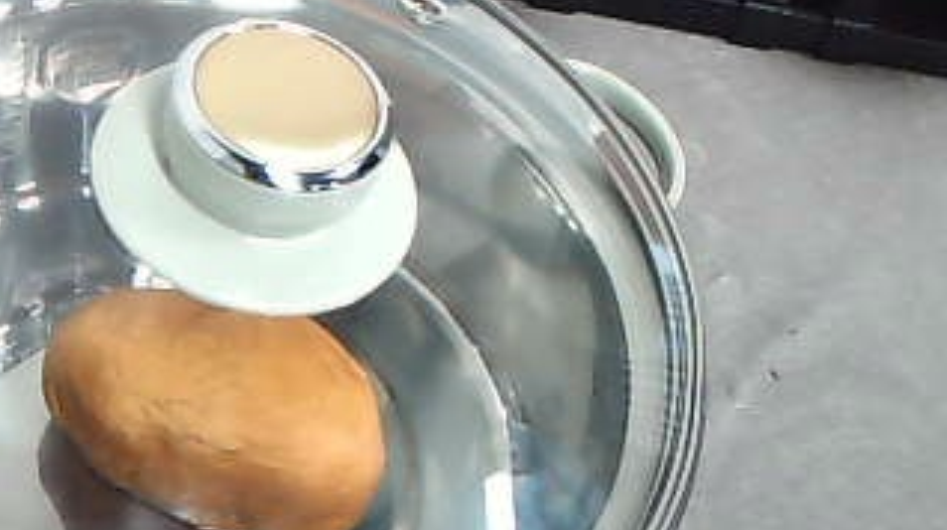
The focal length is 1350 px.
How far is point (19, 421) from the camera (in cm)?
39.1
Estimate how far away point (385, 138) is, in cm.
29.1
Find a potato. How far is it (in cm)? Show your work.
Pixel: (233, 418)
Edge pixels: (46, 382), (385, 450)
Apparent size = sqrt((385 - 46)**2 + (450 - 382)**2) = 346 px
Actual size ~ 8.9 cm
Depth = focal length * actual size / apparent size = 1350 * 8.9 / 346 = 34.7 cm
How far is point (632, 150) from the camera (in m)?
0.40
